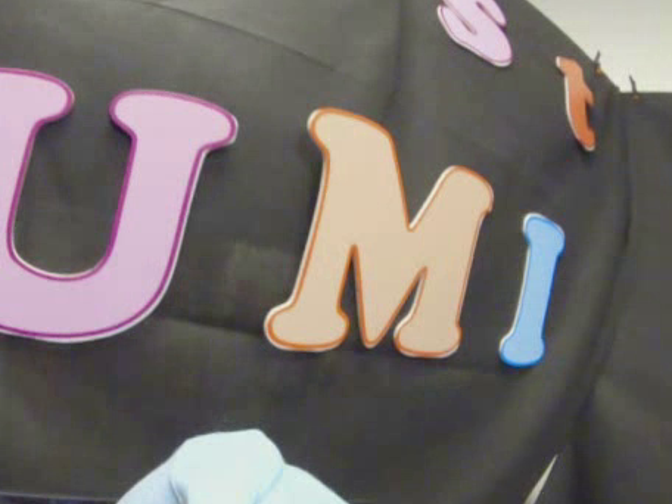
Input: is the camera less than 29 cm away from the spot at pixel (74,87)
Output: No
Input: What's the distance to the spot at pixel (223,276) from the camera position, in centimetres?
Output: Depth: 48.3 cm.
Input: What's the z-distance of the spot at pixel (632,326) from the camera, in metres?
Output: About 0.894 m.
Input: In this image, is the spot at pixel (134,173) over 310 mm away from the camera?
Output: Yes
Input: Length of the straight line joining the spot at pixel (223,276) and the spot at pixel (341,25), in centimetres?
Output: Roughly 39.1 cm.
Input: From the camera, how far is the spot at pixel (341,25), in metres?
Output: It's roughly 0.555 m from the lens.
